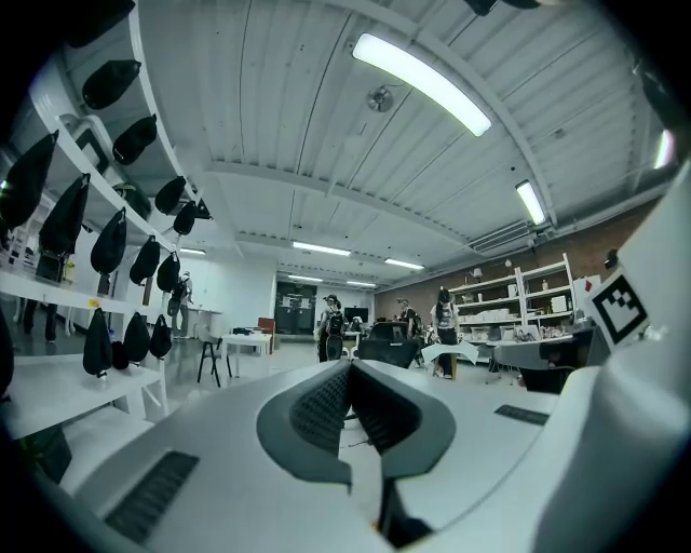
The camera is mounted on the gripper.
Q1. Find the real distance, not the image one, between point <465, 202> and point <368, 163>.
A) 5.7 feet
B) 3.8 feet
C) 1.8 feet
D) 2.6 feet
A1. A)

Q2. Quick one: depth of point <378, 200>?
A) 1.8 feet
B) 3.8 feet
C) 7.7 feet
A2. C)

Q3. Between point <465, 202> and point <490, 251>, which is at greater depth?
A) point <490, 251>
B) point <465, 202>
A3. A)

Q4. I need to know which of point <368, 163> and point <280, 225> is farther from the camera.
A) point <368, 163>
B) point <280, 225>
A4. B)

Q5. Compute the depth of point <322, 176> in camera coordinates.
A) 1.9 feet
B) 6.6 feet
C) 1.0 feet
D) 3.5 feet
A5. B)

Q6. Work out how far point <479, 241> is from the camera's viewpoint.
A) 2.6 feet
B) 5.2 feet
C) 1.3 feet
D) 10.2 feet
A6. D)

